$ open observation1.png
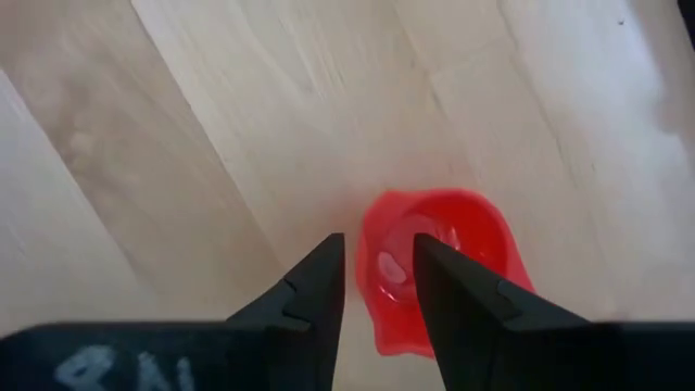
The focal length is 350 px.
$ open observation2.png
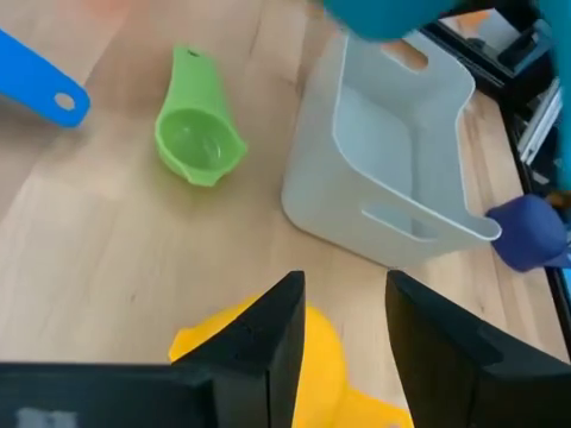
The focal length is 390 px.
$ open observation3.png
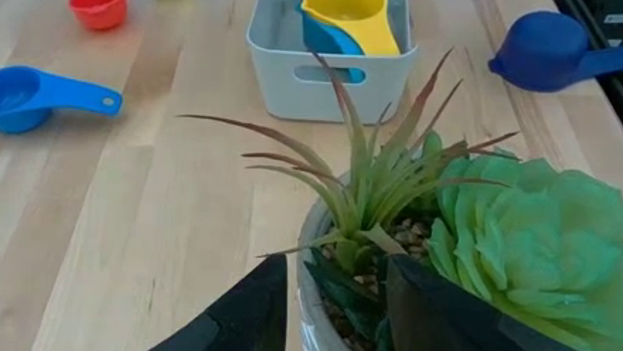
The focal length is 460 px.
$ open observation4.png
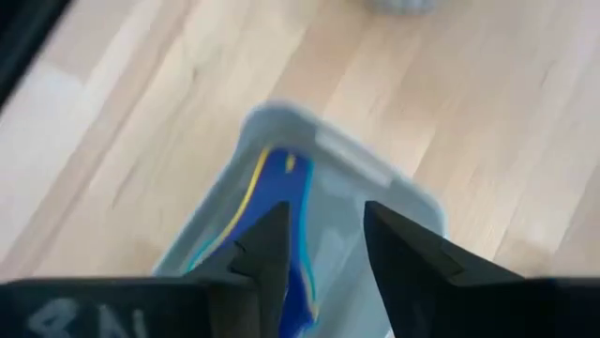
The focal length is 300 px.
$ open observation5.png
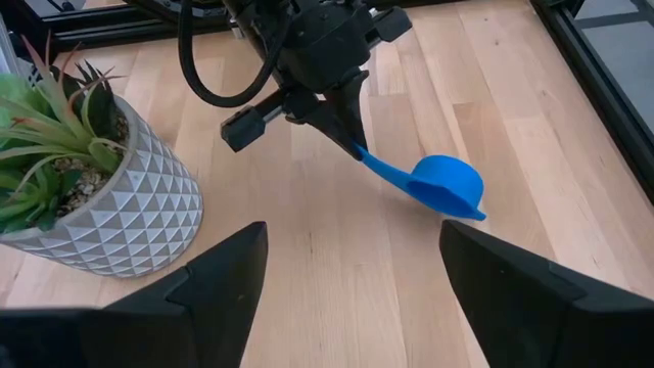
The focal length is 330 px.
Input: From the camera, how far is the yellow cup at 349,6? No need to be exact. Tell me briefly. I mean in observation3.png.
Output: It's about 455 millimeters away.
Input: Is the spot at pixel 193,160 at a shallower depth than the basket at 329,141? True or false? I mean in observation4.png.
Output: False.
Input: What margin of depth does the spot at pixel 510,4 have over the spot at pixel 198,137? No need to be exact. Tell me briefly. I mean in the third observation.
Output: The spot at pixel 510,4 is 136 millimeters farther back.
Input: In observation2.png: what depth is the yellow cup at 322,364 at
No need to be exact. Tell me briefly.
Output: Roughly 185 millimeters from the viewpoint.
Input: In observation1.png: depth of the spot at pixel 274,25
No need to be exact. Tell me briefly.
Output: Roughly 136 millimeters.
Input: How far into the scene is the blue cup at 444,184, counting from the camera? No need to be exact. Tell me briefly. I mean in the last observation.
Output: It's roughly 264 millimeters from the lens.
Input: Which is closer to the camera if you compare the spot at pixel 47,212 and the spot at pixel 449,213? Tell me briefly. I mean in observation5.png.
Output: The spot at pixel 47,212, by the look of it.
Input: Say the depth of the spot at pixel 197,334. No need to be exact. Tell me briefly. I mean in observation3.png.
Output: Approximately 65 millimeters.
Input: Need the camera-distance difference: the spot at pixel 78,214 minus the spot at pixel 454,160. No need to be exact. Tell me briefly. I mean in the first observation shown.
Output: Around -34 millimeters, I think.
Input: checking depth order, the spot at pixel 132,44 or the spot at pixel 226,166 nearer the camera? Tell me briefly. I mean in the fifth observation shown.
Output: The spot at pixel 226,166 is nearer the lens.
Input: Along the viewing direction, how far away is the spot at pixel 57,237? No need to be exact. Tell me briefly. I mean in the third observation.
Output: Its depth is about 348 millimeters.
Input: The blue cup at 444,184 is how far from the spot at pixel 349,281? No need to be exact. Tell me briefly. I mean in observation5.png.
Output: Close to 116 millimeters.
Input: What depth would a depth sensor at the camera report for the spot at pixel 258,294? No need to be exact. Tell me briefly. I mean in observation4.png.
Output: Approximately 62 millimeters.
